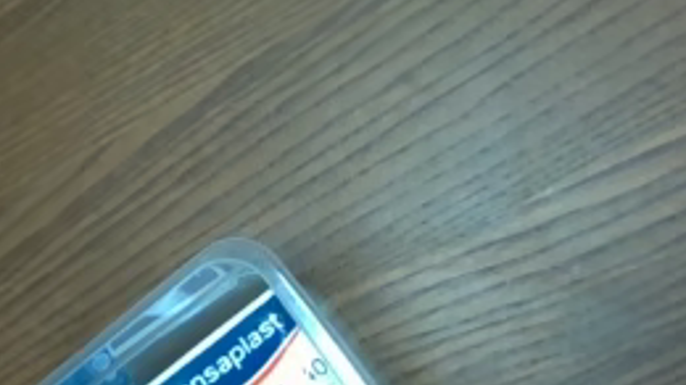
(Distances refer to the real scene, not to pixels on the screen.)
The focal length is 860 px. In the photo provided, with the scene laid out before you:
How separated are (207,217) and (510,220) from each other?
0.139 m

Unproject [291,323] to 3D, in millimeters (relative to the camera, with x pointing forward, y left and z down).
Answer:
(346, 22, 53)

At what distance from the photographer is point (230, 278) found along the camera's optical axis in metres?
0.361

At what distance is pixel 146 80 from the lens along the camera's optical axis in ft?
1.393

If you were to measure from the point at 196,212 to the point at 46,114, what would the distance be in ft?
0.333

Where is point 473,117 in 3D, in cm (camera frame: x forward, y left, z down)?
(38.6, -5.6, -3.3)

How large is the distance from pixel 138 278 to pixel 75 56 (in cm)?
12.2

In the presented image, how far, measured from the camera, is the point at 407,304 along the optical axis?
380 millimetres

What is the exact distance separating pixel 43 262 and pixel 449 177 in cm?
20.7

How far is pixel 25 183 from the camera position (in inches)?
17.00

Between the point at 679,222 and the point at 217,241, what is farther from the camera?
the point at 217,241

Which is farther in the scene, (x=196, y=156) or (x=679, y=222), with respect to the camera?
(x=196, y=156)

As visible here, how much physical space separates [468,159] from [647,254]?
8.2 cm

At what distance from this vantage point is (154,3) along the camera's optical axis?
0.429 m

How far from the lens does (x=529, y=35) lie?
1.265ft

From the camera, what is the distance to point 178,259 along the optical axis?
40.6 cm

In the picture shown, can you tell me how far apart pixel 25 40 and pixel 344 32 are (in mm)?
174

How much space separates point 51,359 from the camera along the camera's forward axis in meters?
0.414

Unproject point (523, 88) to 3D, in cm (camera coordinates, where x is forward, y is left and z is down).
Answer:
(38.3, -7.6, -4.5)

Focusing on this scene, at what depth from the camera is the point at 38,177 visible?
1.413ft
